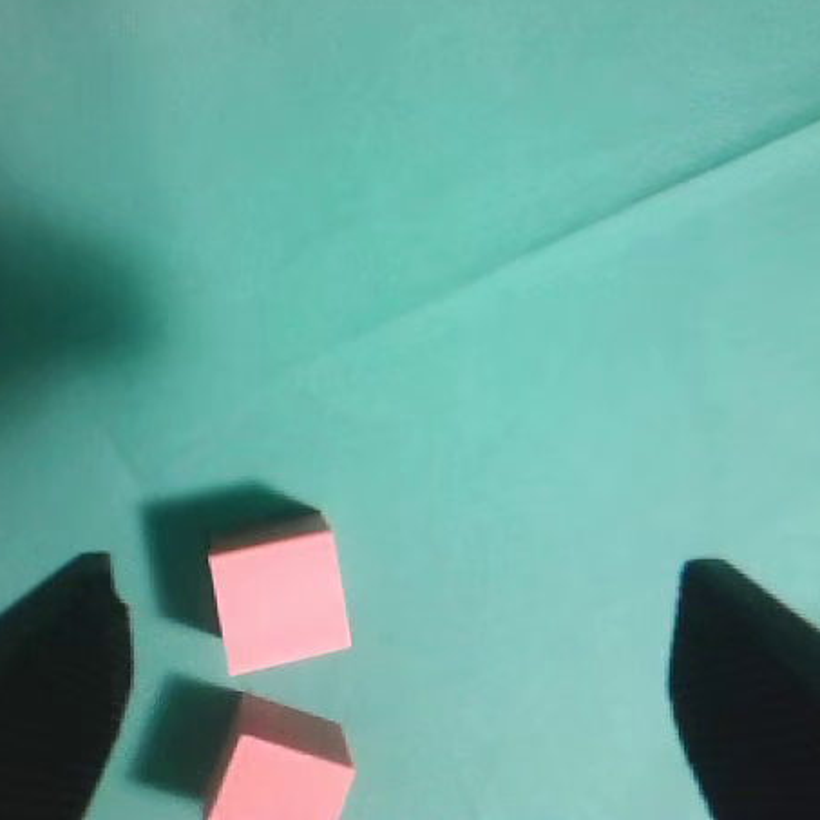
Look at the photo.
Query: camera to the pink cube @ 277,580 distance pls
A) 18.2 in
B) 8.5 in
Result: B)
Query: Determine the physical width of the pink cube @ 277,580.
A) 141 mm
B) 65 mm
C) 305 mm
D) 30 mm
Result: D)
